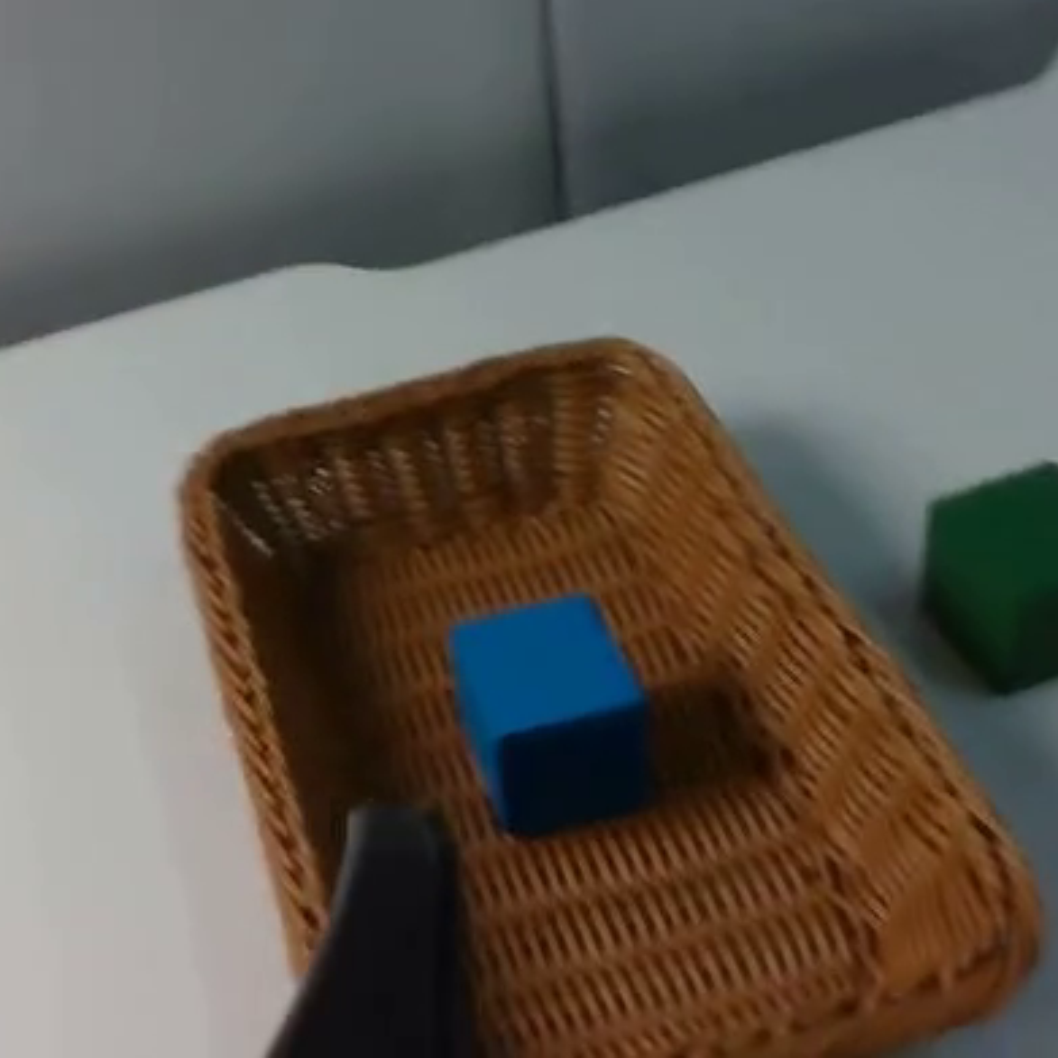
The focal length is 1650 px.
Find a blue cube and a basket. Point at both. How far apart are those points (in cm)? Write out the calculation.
Blue cube: at (545, 707), depth ≈ 51.5 cm
Basket: at (234, 626), depth ≈ 56.2 cm
Difference across the image ≈ 10.0 cm
Depth difference = 56.2 - 51.5 = 4.7 cm
Straight-line distance = √(difference across the image² + depth difference²) = √(10.0² + 4.7²) = 11.0 cm
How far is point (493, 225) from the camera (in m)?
0.896
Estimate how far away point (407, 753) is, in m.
0.578
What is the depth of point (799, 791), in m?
0.534
